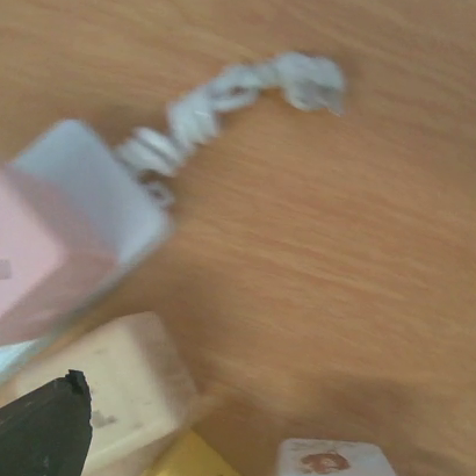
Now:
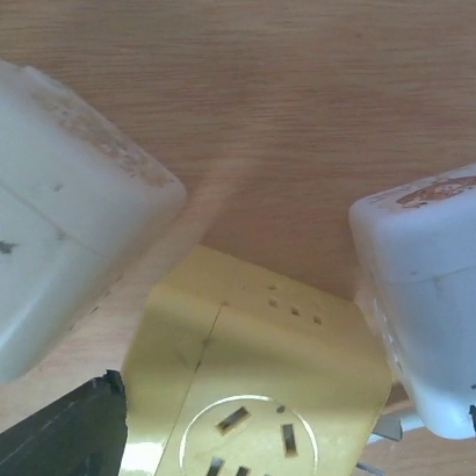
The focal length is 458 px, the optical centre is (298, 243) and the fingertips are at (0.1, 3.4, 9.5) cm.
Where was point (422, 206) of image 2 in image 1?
[308, 473]
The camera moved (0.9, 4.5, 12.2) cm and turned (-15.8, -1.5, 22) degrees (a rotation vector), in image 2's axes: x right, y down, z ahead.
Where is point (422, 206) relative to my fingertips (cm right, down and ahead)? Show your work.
Same point in image 1: (308, 473)
Lens distortion: small
With the camera's turn undone = (308, 473) rotated by (15.8, 1.5, -22) degrees = (374, 314)
Disparity in y = 314 − 206 = 108 px
Pixels from centre = 314 − 243 = 71 px
Depth = (focal length × move down − pixels from centre × move ahead) / disparity = (458 × 4.5 − 71 × 12.2) / 108 = (2061 − 866.2) / 108 = 1194.8 / 108 = 11.1 cm
Right of the camera = (x − centre x) × depth / focal length = (422 − 298) × 11.1 / 458 = 3.0 cm
Down from the camera = (y − centre y) × depth / focal length = (206 − 243) × 11.1 / 458 = -0.9 cm
From the fingertips = (right, down, depth) − fingertips = (3.0, -0.9, 11.1) − (0.1, 3.4, 9.5) = (2.9, -4.3, 1.6) cm
Between the fingers? no
